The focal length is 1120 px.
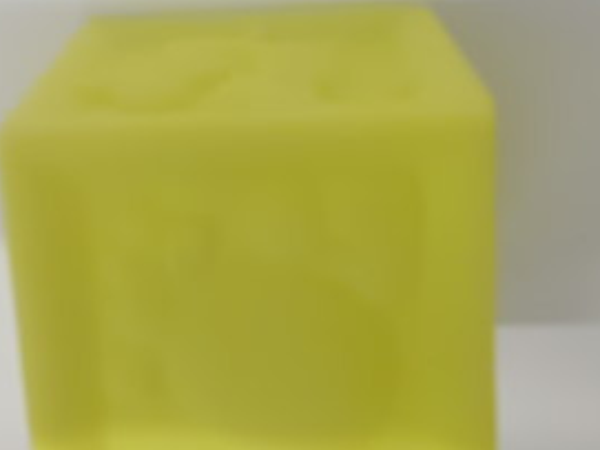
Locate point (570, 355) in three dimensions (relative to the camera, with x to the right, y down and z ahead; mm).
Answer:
(44, 21, 187)

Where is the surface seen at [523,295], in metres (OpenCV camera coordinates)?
(0.036, 0.011, 0.183)

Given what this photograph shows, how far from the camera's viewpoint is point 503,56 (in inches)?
6.63

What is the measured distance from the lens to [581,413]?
7.53 inches

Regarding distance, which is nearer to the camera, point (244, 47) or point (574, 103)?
point (244, 47)

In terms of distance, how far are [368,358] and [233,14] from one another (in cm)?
6.0

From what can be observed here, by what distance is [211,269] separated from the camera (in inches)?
5.10

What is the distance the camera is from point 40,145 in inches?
4.86

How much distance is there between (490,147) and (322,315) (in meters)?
0.028

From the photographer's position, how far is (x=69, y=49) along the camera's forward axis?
155mm

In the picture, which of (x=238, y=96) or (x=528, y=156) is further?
(x=528, y=156)

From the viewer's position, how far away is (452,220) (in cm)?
12.7

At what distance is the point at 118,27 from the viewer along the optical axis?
163 mm

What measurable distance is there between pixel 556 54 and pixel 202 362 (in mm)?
74

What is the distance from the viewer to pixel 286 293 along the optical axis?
0.429 feet

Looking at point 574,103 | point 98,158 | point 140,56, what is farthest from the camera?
point 574,103

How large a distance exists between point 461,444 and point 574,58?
6.4 cm

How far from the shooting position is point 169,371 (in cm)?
13.4

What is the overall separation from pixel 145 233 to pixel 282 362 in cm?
2.2

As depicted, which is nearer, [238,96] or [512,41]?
[238,96]

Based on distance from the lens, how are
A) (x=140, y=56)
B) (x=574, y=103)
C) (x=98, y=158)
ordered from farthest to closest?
(x=574, y=103)
(x=140, y=56)
(x=98, y=158)

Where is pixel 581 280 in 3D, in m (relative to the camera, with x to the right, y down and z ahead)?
(0.045, 0.009, 0.182)
